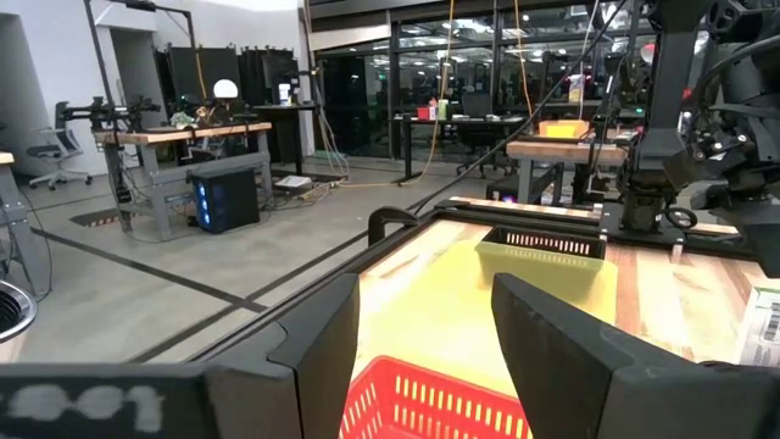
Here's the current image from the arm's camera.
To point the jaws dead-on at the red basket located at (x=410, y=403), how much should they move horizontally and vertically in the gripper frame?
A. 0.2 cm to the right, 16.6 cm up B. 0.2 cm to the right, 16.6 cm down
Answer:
B
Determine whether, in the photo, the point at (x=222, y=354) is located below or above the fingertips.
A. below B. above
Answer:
A
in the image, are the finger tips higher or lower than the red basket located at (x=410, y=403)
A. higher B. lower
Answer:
A
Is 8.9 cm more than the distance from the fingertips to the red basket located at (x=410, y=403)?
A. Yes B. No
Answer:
B
